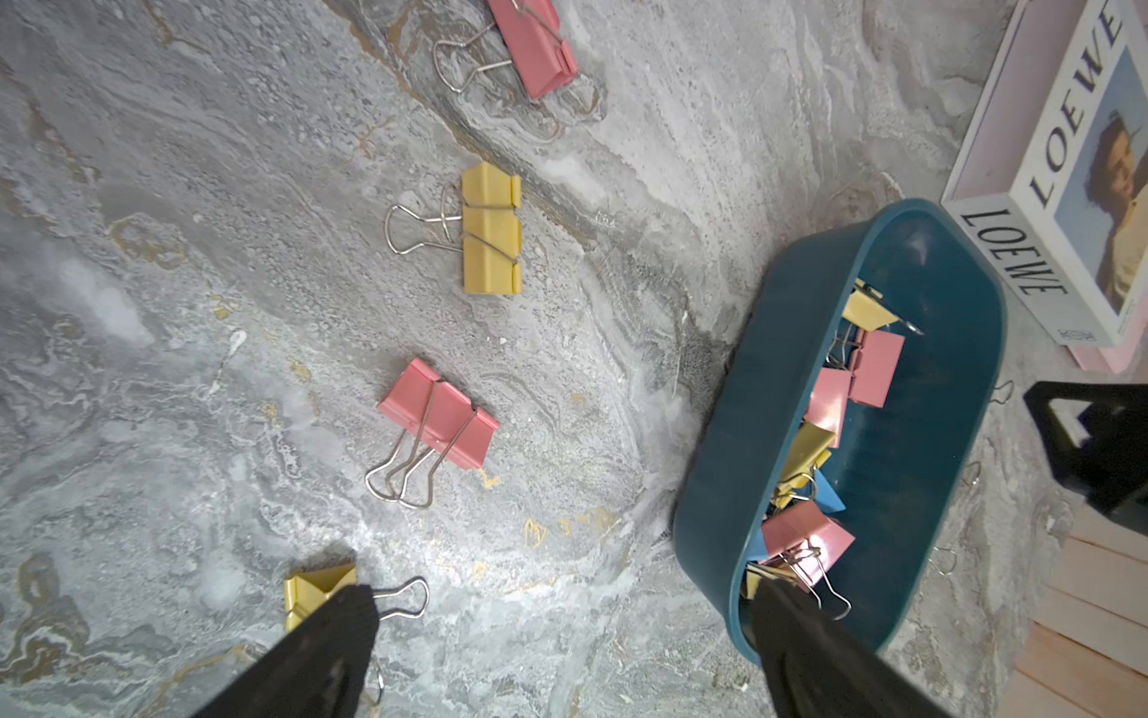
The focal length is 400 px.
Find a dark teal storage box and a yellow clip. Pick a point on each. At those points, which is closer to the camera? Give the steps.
Dark teal storage box: at (894, 465), depth ~ 28.0 cm
Yellow clip: at (492, 188), depth ~ 16.9 cm
Depths: 16.9 < 28.0
Answer: yellow clip
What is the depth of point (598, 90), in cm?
19.9
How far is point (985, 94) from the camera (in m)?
0.308
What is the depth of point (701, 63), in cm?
21.7
